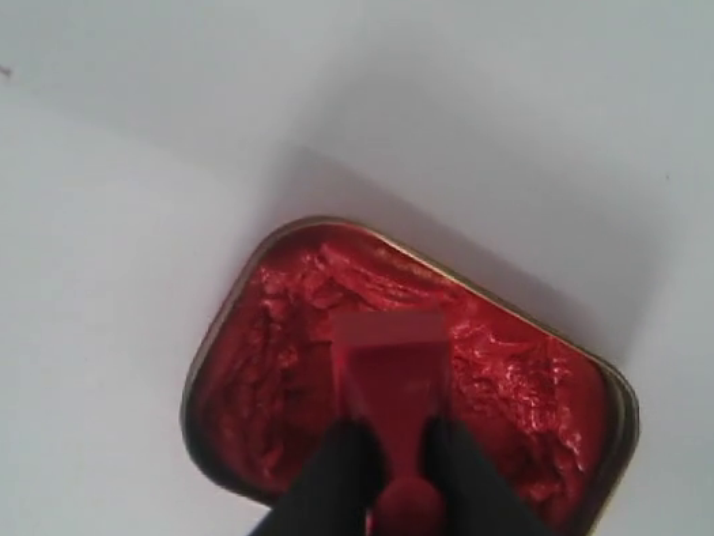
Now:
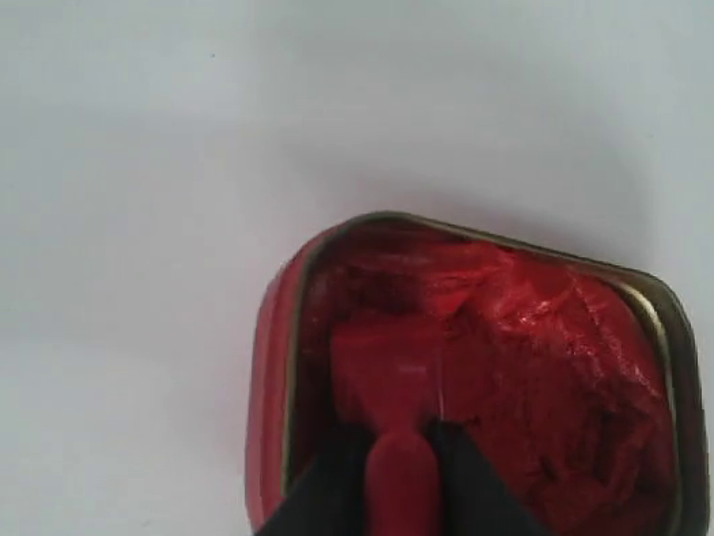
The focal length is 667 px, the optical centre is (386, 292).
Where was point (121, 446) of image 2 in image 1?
[83, 291]
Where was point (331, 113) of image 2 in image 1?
[368, 54]
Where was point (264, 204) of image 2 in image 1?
[276, 120]
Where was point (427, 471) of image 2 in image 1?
on the gripper
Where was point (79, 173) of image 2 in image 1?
[117, 37]
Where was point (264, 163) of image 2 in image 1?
[289, 82]
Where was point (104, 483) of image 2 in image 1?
[59, 316]
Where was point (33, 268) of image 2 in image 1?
[52, 110]
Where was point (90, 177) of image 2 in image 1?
[126, 44]
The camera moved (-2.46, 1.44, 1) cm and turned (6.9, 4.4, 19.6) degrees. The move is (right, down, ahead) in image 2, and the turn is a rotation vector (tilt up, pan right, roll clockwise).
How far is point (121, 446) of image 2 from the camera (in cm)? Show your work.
Same point in image 1: (83, 291)
Lens distortion: small
Corrected for the turn = (83, 291) rotated by (-6.9, -4.4, -19.6) degrees = (47, 489)
Disparity in x = 47 - 121 = -74 px
Pixels from centre = 47 - 386 = -339 px
Depth = (focal length * move right - pixels from centre * move ahead) / disparity = (667 * (-2.46) - (-339) * 1) / (-74) = (-1640.82 - (-339)) / (-74) = -1301.82 / (-74) = 17.6 cm
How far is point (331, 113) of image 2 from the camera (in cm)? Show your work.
Same point in image 1: (368, 54)
Lens distortion: small
Corrected for the turn = (368, 54) rotated by (-6.9, -4.4, -19.6) degrees = (255, 166)
Disparity in x = 255 - 331 = -76 px
Pixels from centre = 255 - 386 = -131 px
Depth = (focal length * move right - pixels from centre * move ahead) / disparity = (667 * (-2.46) - (-131) * 1) / (-76) = (-1640.82 - (-131)) / (-76) = -1509.82 / (-76) = 19.9 cm
